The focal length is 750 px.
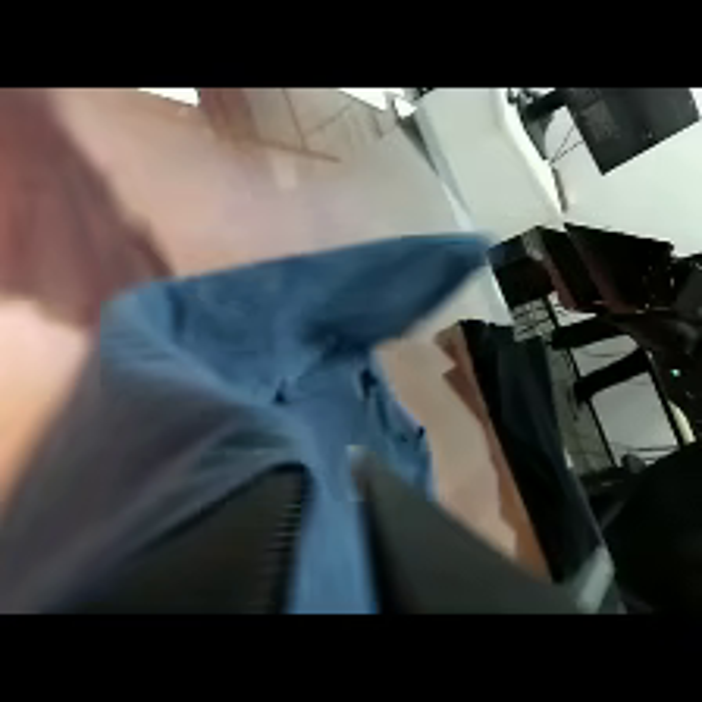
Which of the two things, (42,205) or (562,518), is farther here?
(562,518)

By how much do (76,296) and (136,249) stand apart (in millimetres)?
72

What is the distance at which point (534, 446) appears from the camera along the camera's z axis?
3.278 ft

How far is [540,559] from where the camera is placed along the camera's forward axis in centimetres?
90.9

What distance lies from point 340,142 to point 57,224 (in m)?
0.480

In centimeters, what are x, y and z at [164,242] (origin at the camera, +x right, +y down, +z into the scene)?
(-11.1, -8.2, 51.4)

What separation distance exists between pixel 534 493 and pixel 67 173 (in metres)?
0.704

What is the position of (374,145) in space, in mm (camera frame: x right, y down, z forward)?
(59, -273, 945)

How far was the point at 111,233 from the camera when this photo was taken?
47.2 cm

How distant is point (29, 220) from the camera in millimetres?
421

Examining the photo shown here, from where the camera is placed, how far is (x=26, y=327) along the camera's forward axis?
39.2 centimetres

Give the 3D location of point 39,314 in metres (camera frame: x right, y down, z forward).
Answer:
(-0.154, -0.026, 0.402)

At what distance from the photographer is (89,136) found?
19.28 inches

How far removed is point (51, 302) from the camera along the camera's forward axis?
41.2 cm

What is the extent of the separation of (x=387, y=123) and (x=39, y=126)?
2.095ft

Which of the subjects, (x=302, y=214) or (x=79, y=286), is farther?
(x=302, y=214)

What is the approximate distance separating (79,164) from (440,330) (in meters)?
0.525

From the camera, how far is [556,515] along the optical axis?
960 mm

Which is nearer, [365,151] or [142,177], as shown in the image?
[142,177]

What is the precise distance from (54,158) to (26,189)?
0.124 feet

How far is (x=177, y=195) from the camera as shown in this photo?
54.9 cm
